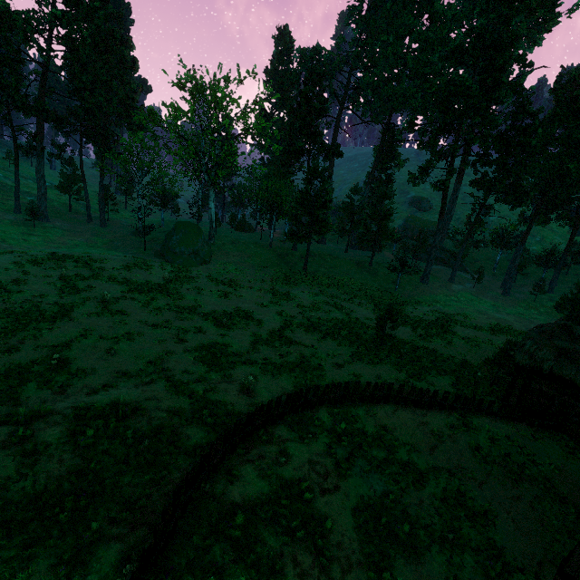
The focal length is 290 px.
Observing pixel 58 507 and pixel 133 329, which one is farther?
pixel 133 329

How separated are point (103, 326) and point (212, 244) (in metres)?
26.6

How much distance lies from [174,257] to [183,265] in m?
1.86

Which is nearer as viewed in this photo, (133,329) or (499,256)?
(133,329)

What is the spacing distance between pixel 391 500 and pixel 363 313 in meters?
19.4

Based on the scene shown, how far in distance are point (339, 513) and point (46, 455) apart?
30.5 ft

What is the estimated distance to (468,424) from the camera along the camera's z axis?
583 inches

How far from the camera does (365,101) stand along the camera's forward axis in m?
62.2

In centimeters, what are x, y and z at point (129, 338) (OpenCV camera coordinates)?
(-966, 291, 1741)

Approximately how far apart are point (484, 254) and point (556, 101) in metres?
30.3

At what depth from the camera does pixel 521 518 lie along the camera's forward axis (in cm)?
1154

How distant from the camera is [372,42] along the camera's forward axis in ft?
160

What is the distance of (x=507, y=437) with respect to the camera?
14.5 meters

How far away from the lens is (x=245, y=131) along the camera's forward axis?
132 ft

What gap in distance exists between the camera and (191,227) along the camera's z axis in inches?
1565

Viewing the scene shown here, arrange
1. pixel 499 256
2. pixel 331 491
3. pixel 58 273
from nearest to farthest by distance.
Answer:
1. pixel 331 491
2. pixel 58 273
3. pixel 499 256

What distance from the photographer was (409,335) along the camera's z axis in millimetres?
25359

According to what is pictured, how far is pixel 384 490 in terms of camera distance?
39.2 ft

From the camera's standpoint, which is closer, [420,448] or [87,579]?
[87,579]

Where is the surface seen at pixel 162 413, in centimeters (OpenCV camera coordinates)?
(-467, 453, 1062)

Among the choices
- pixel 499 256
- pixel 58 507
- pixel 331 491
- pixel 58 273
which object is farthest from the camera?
pixel 499 256

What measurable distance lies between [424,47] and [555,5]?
15626 mm

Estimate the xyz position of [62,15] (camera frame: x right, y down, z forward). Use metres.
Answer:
(-28.42, -34.18, 36.16)
